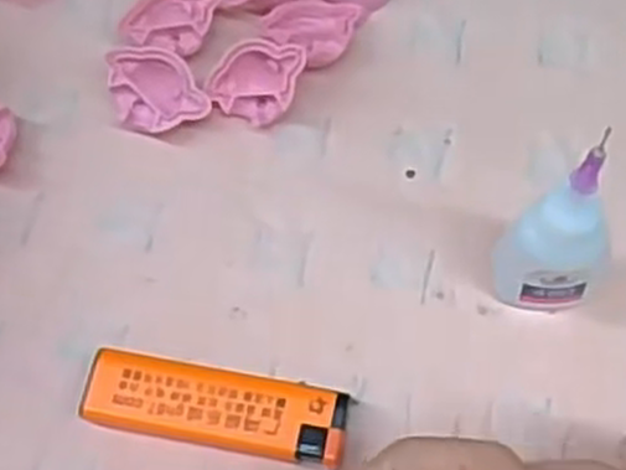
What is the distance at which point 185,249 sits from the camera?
33.7 centimetres

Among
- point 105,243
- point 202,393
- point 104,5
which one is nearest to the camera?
point 202,393

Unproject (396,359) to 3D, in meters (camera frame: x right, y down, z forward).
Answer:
(0.027, 0.040, 0.316)

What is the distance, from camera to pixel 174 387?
30.7cm

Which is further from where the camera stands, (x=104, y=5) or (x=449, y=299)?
(x=104, y=5)

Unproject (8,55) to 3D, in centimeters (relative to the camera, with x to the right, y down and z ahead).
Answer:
(-11.2, -6.6, 37.1)

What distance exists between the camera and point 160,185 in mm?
346

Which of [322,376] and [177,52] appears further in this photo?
[177,52]

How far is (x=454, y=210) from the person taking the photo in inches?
13.18

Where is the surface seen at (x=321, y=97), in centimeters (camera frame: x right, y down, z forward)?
(0.3, -4.9, 35.5)

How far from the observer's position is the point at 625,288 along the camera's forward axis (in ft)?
1.058

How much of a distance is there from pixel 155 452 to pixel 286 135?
116 millimetres

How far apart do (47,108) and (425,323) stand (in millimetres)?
155

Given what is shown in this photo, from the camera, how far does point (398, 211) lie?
33.7 cm

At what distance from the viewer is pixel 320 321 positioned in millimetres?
324

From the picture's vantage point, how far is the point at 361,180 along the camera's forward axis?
0.342 m

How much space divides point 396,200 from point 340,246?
0.025 meters

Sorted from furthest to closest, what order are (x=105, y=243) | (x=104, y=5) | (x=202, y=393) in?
(x=104, y=5)
(x=105, y=243)
(x=202, y=393)

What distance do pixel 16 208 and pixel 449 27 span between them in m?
0.166

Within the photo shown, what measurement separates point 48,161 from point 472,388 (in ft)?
0.544

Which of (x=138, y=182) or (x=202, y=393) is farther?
(x=138, y=182)

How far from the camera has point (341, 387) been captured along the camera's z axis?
314 mm
